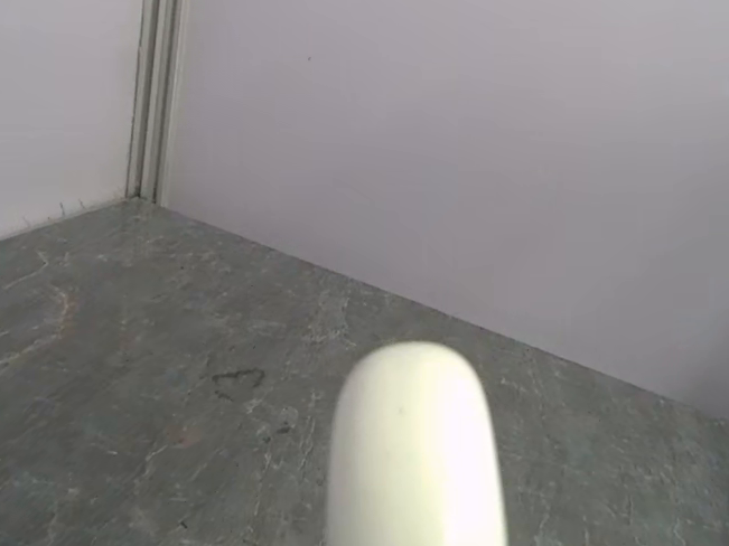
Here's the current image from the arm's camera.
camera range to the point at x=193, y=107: 88.5cm
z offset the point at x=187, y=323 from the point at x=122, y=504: 19.0cm
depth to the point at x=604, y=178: 72.4cm
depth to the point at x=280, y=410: 56.5cm
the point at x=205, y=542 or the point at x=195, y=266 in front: the point at x=205, y=542
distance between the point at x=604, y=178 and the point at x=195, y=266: 40.6cm
